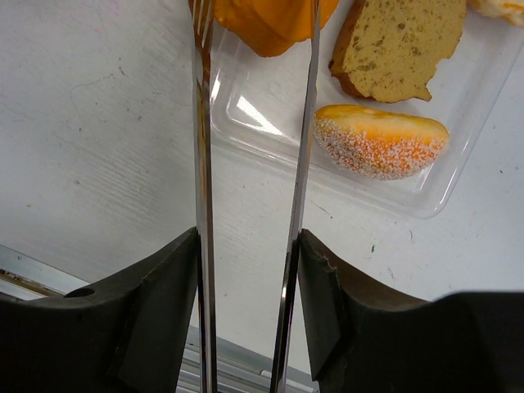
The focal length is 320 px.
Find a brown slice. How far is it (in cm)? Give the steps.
Location: (391, 45)
Edges: (333, 51), (453, 51)
Apparent size = 453 - 333 = 120 px
True size ~ 10.0 cm
Distance from the camera = focal length * true size / apparent size = 320 * 10.0 / 120 = 26.7 cm
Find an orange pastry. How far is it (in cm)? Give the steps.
Location: (381, 145)
Edges: (315, 132), (438, 155)
Apparent size = sqrt((438 - 315)**2 + (155 - 132)**2) = 125 px
True size ~ 9.5 cm
Distance from the camera = focal length * true size / apparent size = 320 * 9.5 / 125 = 24.3 cm
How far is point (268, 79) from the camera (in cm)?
25.1
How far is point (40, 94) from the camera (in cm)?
21.5
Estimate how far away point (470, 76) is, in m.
0.298
